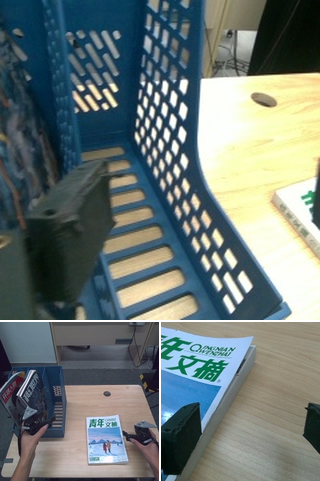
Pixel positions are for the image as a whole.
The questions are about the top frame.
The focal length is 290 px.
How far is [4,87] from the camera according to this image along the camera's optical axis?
193mm

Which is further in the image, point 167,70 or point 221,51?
point 221,51

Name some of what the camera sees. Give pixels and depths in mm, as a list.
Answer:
- wooden tabletop [299, 126]: 460 mm

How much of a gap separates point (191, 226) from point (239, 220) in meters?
0.085

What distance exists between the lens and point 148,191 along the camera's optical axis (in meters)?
0.308

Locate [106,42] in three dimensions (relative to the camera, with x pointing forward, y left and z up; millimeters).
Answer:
(274, 50, 110)

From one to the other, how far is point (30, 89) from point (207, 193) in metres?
0.182

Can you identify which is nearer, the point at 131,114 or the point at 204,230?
the point at 204,230

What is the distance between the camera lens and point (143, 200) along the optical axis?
29.8cm

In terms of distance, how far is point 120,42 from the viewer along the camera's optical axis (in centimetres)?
27.8

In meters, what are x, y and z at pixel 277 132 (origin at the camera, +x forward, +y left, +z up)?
(0.436, -0.183, 0.042)

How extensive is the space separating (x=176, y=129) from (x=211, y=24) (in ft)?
5.232

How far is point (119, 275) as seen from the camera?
0.244 metres

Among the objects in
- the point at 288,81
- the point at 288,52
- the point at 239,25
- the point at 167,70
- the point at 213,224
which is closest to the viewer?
the point at 213,224

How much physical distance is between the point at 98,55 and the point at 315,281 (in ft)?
0.972

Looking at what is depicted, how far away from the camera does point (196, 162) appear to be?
0.216 m

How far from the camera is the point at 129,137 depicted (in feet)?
1.159

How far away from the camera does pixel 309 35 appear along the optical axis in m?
1.436
